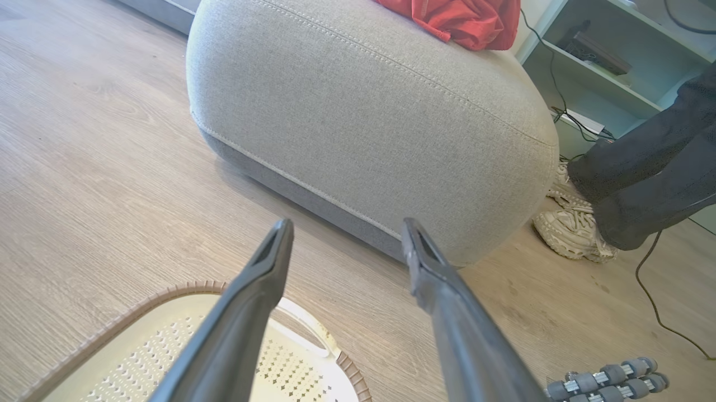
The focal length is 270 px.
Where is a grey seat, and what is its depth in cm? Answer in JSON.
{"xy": [363, 123], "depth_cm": 35.8}
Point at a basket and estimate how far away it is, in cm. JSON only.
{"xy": [140, 346], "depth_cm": 23.5}
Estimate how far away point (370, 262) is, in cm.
53.5
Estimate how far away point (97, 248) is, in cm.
38.1
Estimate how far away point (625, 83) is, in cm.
132.2
